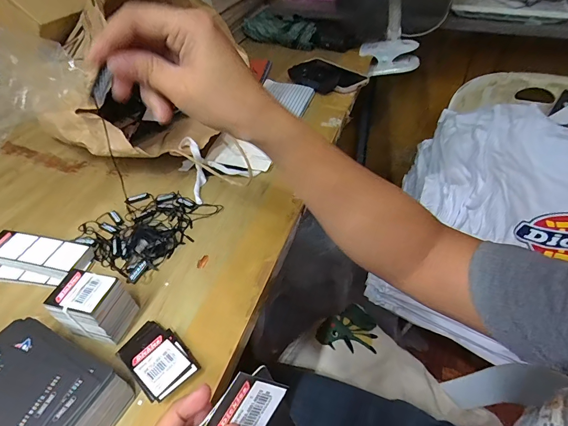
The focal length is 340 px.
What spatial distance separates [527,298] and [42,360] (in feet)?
1.19

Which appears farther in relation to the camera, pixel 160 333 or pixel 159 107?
pixel 160 333

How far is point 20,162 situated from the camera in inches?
20.74

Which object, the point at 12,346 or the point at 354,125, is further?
the point at 354,125

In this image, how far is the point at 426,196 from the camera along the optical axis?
66.8 cm

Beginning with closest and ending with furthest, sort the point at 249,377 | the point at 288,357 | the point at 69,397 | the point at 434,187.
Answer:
the point at 249,377
the point at 69,397
the point at 288,357
the point at 434,187

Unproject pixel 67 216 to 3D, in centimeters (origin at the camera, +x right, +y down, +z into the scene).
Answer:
(-27.5, 0.5, 43.6)

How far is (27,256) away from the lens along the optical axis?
36.8 cm

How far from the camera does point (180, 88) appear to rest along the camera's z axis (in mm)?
206

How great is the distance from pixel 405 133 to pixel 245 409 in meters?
1.17

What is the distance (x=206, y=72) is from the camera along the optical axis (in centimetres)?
20.2

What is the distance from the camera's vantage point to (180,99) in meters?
0.21

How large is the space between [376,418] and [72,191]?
0.50 metres

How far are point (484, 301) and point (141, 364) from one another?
27.9cm

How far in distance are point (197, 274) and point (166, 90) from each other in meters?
0.21

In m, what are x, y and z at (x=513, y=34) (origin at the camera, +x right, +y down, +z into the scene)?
(0.501, -0.389, 0.745)

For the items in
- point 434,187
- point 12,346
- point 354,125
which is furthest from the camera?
point 354,125

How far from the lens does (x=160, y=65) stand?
209 mm

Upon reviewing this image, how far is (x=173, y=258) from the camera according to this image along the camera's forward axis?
1.258 ft

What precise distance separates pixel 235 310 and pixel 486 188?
56.3 centimetres

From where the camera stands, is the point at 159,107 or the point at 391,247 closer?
the point at 159,107

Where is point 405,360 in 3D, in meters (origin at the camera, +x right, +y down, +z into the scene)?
(0.210, 0.255, 0.589)

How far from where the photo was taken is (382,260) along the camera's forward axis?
0.996ft
